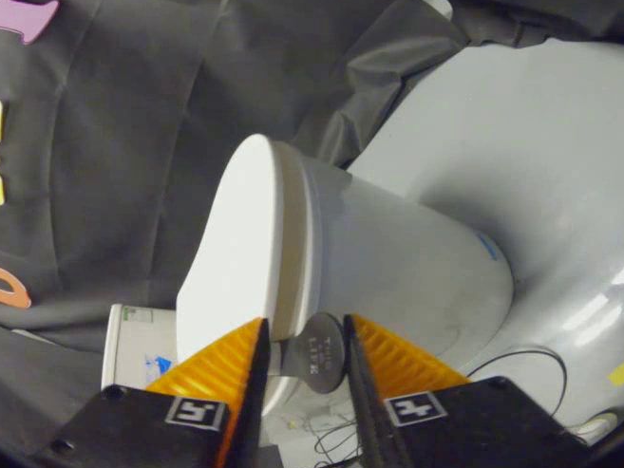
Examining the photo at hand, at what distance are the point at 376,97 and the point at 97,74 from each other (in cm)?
84.0

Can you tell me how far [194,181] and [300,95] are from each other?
468 millimetres

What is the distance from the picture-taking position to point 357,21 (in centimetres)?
64.6

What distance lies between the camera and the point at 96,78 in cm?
58.3

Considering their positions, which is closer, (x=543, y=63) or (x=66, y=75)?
(x=543, y=63)

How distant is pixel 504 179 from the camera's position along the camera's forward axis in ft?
1.49

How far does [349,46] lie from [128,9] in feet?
2.17

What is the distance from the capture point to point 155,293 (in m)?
1.16

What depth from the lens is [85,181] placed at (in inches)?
29.92

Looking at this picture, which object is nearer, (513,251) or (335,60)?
(513,251)

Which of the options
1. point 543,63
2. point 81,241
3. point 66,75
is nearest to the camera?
point 543,63

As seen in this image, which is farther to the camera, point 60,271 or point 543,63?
point 60,271

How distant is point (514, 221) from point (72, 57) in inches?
44.65

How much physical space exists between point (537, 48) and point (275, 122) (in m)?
0.79

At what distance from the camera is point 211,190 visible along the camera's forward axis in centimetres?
98.3

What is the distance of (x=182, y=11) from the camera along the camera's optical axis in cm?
55.3

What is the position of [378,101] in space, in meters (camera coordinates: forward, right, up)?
(0.819, 0.203, 0.450)

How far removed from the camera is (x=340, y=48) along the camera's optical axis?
2.369 feet

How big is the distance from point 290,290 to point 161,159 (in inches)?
33.07

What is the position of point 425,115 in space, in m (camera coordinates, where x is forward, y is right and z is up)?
(0.693, 0.295, 0.342)

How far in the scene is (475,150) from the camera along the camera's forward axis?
1.732 ft

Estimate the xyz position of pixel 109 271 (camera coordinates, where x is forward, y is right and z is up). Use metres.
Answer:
(1.003, -0.787, -0.199)

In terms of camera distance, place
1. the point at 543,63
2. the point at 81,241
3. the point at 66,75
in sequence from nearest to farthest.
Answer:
the point at 543,63 < the point at 66,75 < the point at 81,241
